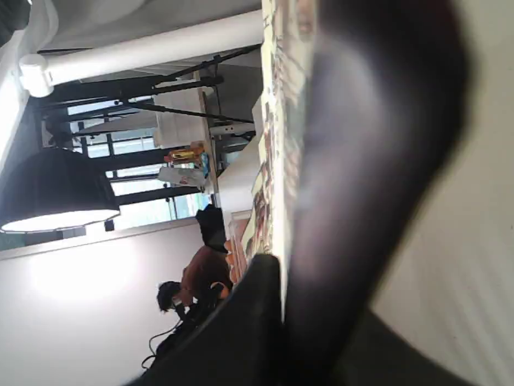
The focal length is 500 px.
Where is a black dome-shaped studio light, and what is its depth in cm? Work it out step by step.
Position in the image: (53, 189)
Opposite edges: (52, 147), (60, 231)
Size in pixels = sqrt((60 - 52)^2 + (231 - 147)^2) = 84 px
Physical size ≈ 55.2 cm
Depth = focal length * physical size / size in pixels = 500 * 55.2 / 84 = 328.6 cm
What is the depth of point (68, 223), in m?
3.312
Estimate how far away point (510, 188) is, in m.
0.326
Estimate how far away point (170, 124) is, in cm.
263.9
